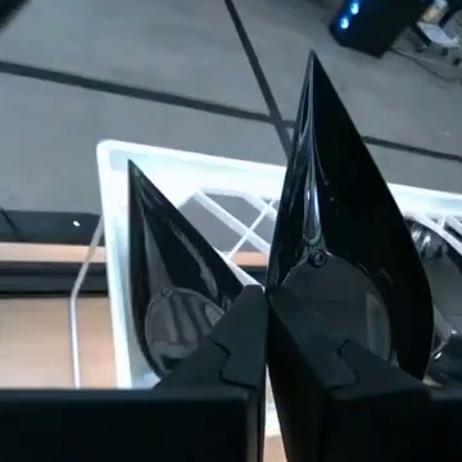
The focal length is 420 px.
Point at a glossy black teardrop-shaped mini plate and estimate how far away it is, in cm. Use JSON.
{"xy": [342, 235], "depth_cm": 12.7}
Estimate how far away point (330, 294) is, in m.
0.127
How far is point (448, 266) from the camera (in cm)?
22.5
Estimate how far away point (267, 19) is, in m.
2.946
